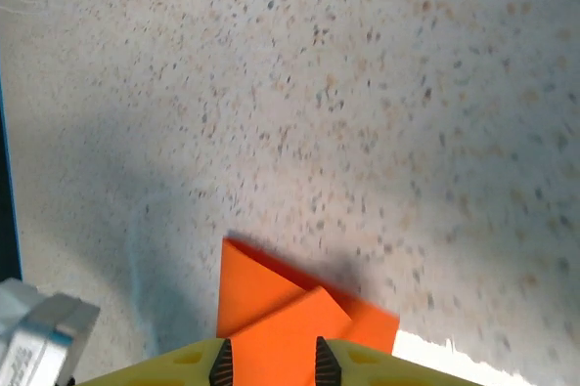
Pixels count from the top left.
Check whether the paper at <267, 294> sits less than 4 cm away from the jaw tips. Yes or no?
no
